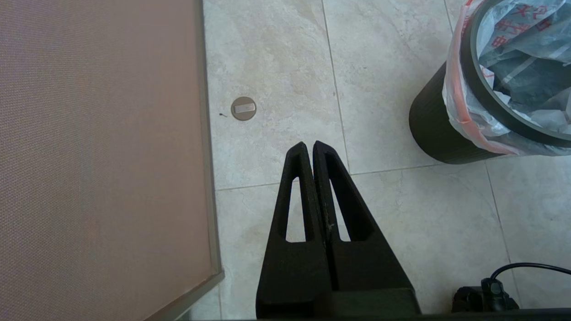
Prompt: what's the real distance the spot at pixel <211, 37> to the bin at <432, 129>
In cm, please.
Response: Approximately 55.0 cm

Prompt: From where this photo was taken, how far away is the spot at pixel <466, 273>, in cm?
Response: Approximately 60.6 cm

Prompt: Can you tell how far the bin at <432, 129> is from the camera, in cm?
Response: Approximately 57.5 cm

Prompt: Let me know the depth of the spot at pixel <329, 134>. In cm, please.
Response: Approximately 68.0 cm

Prompt: Can you tell how far the spot at pixel <211, 37> is from the camera, in cm?
Response: Approximately 73.3 cm

